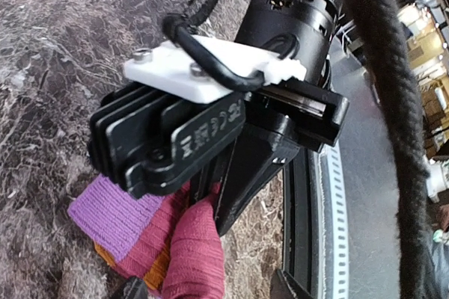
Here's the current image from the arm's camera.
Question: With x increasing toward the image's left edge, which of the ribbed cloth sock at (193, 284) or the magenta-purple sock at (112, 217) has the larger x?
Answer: the magenta-purple sock

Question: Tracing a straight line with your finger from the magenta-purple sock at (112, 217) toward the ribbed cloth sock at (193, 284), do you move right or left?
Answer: right

